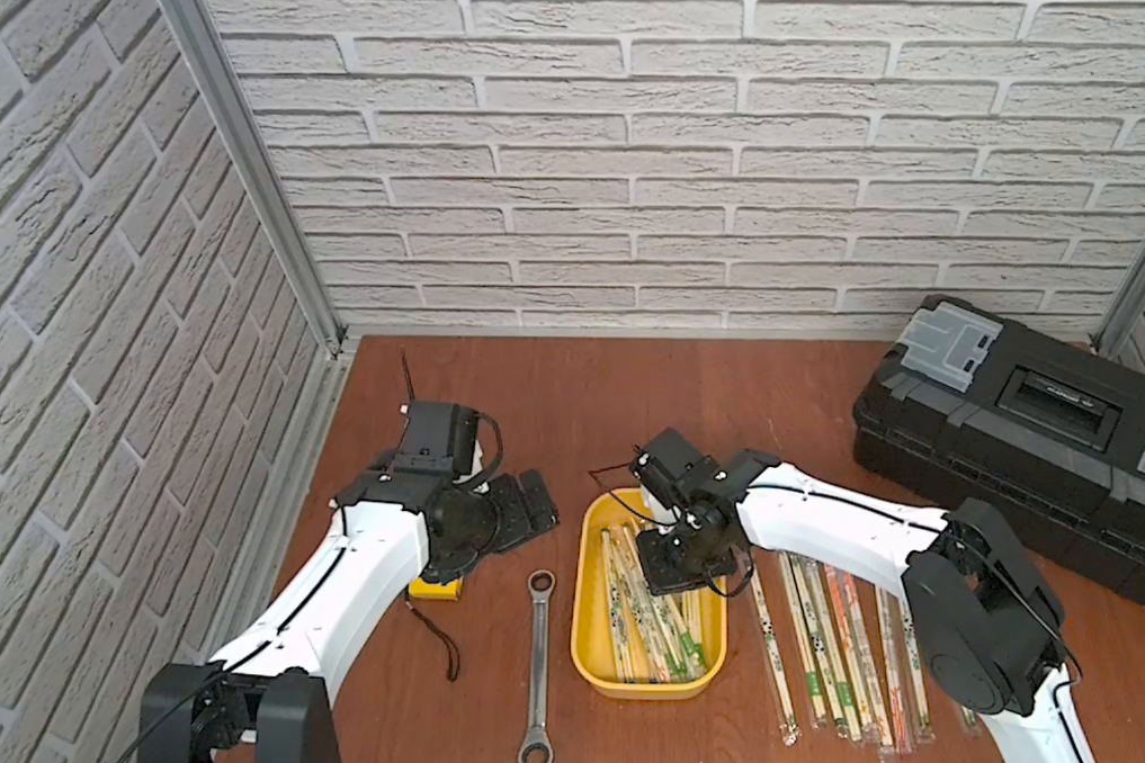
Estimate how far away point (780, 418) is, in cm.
114.1
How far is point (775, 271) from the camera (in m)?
1.189
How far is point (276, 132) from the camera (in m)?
1.011
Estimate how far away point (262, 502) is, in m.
1.088
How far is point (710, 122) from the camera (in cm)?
100.6
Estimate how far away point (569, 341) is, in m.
1.242
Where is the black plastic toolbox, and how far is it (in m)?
(1136, 483), 0.860 m
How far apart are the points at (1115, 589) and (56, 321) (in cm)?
112.9
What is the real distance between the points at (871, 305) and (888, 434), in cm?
32.1
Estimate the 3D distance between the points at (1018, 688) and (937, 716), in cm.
34.3
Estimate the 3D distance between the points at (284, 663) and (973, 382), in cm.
76.5
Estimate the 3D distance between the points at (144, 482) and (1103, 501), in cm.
100.3
